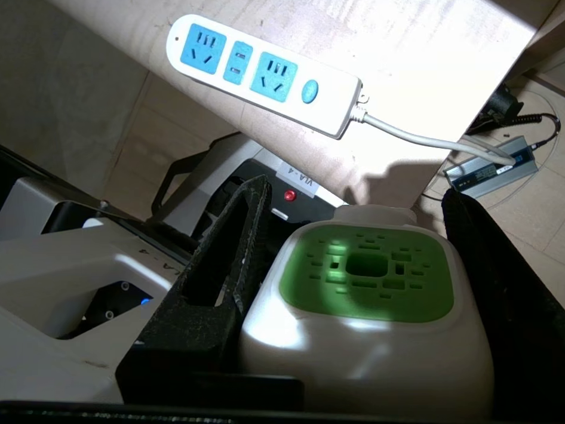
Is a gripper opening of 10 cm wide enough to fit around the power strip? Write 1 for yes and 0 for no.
1
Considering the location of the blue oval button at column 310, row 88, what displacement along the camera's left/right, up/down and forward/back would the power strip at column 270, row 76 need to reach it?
Right 3.5 cm, down 1.1 cm and back 0.0 cm
